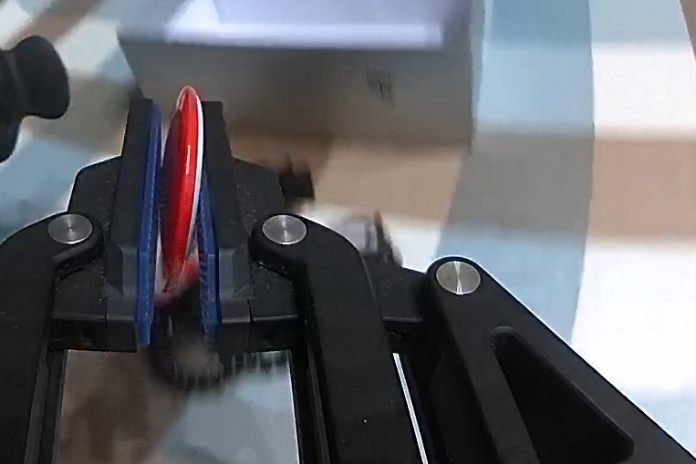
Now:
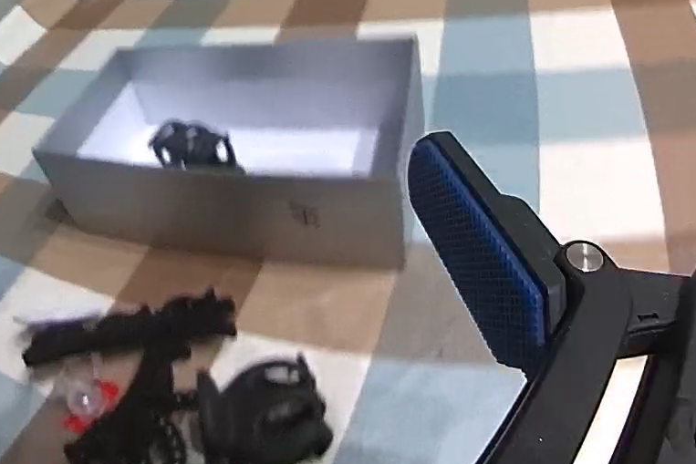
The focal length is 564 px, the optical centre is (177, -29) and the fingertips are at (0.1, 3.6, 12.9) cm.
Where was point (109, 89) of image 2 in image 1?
out of view
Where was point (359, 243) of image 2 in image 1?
[431, 119]
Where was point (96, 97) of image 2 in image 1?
out of view
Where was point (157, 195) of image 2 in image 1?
[236, 73]
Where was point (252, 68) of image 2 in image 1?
out of view
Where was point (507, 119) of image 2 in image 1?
[561, 26]
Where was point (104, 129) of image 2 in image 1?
[183, 17]
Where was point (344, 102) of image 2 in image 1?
out of view
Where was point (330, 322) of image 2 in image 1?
[402, 193]
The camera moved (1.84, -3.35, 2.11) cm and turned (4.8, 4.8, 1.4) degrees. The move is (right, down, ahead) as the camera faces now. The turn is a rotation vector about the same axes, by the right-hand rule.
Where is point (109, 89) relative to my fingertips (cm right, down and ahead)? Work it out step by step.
Same point in image 1: out of view, so can't triangulate
Depth ≈ 33.6 cm
Right of the camera ≈ -4.1 cm
Down from the camera ≈ 7.2 cm
Offset = (right, down, depth) - fingertips = (-4.1, 7.2, 33.6) - (0.1, 3.6, 12.9) = (-4.2, 3.6, 20.7) cm
Is that point where the fingertips would close? no
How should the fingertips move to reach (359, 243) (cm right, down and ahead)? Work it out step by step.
Same point in image 1: (431, 119)
Lens distortion: too large to triangulate
Depth ≈ 21.0 cm
Right of the camera ≈ 7.7 cm
Down from the camera ≈ 11.5 cm
Offset = (right, down, depth) - fingertips = (7.7, 11.5, 21.0) - (0.1, 3.6, 12.9) = (7.6, 7.9, 8.1) cm
Is that point where the fingertips would close? no
